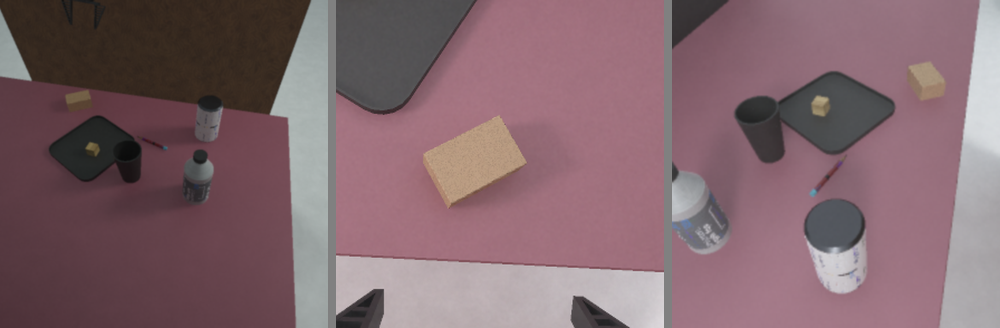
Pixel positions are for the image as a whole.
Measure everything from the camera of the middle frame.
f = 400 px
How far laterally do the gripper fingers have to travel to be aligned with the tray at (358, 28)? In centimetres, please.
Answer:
Left 10.2 cm.
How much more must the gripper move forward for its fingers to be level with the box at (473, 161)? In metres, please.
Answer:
0.200 m.
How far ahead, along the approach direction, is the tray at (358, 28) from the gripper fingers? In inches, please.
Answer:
10.6 in.
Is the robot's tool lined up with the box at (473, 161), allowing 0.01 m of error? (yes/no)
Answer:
No.
